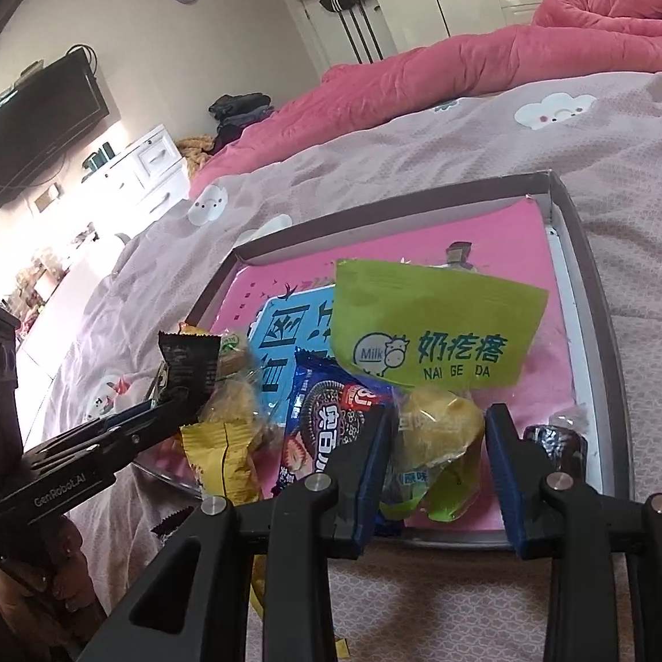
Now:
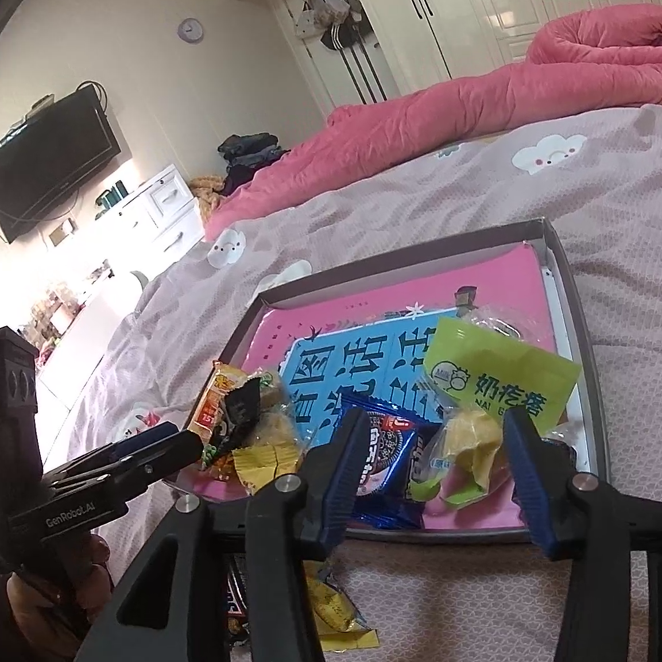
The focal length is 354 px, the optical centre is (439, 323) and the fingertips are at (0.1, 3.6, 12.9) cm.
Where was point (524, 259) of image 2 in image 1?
[527, 215]
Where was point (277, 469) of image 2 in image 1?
[226, 452]
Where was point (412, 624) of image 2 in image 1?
[387, 635]
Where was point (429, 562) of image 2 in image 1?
[409, 566]
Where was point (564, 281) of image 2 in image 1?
[573, 240]
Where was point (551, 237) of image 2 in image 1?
[559, 192]
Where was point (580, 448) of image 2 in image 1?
[591, 439]
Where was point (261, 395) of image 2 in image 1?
[221, 359]
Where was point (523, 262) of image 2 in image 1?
[526, 218]
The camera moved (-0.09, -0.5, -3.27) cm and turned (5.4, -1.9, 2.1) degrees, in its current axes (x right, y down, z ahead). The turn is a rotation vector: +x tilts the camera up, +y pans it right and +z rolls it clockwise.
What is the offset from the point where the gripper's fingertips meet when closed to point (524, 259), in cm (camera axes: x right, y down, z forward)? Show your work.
Match in image 1: (527, 215)
Lens distortion: too large to triangulate
Depth ≈ 26.4 cm
Right of the camera ≈ 6.6 cm
Down from the camera ≈ -4.9 cm
From the fingertips = (right, down, depth) - fingertips = (6.6, -4.9, 26.4) - (0.1, 3.6, 12.9) = (6.5, -8.5, 13.5) cm
Between the fingers? no
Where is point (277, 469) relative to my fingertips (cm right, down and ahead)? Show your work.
Match in image 1: (226, 452)
Lens distortion: too large to triangulate
Depth ≈ 14.2 cm
Right of the camera ≈ -7.6 cm
Down from the camera ≈ 6.8 cm
From the fingertips = (right, down, depth) - fingertips = (-7.6, 6.8, 14.2) - (0.1, 3.6, 12.9) = (-7.7, 3.2, 1.3) cm
Between the fingers? no
